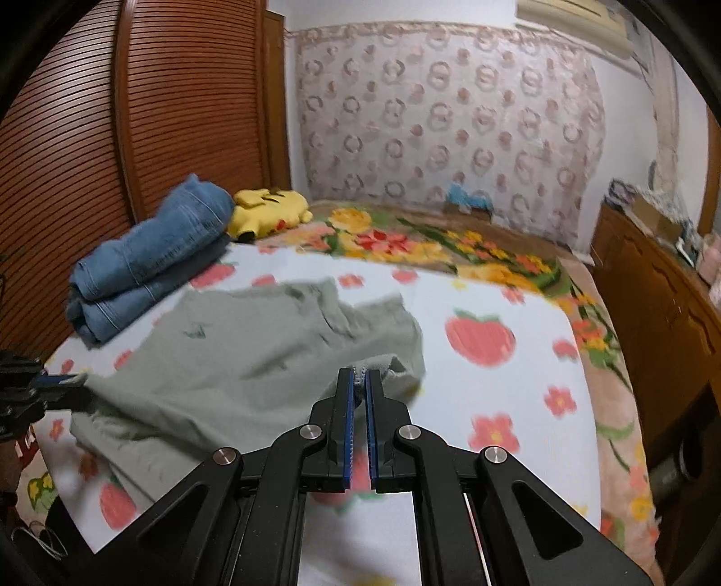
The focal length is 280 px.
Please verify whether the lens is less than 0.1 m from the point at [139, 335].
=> No.
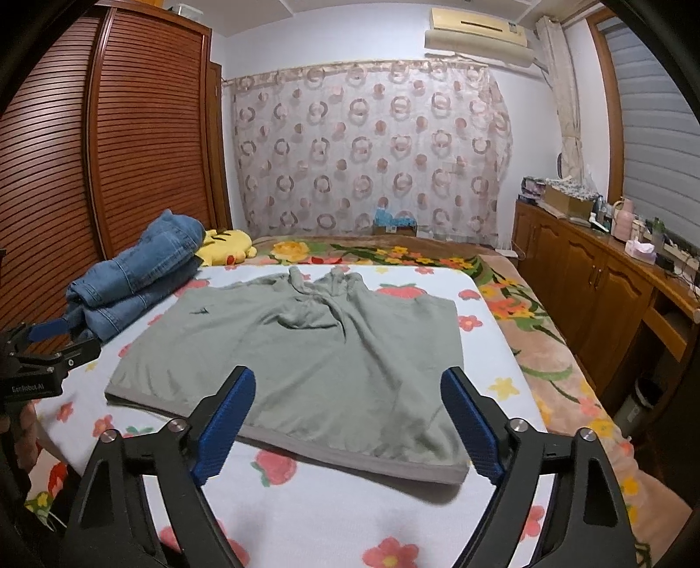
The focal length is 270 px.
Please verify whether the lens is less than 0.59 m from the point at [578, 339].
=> No.
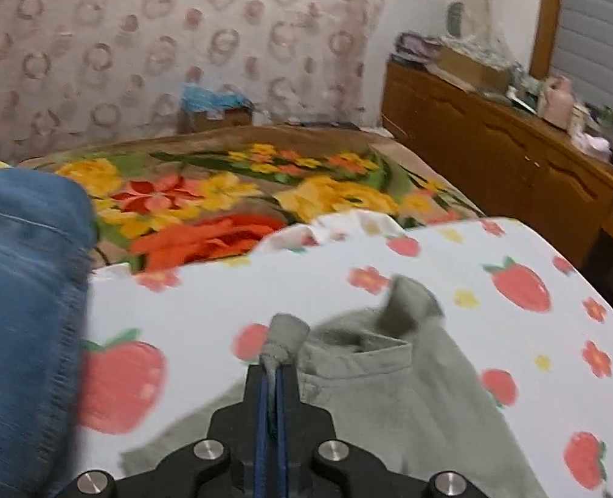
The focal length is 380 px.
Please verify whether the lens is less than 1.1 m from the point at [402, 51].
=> No.
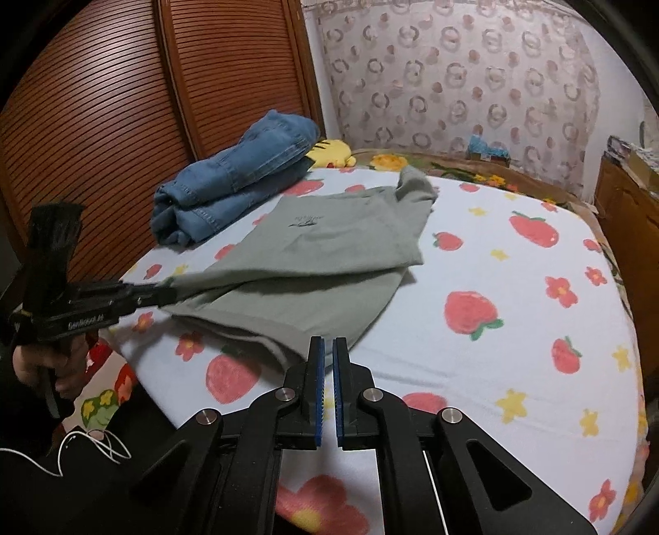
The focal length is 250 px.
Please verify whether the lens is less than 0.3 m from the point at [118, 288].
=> Yes.
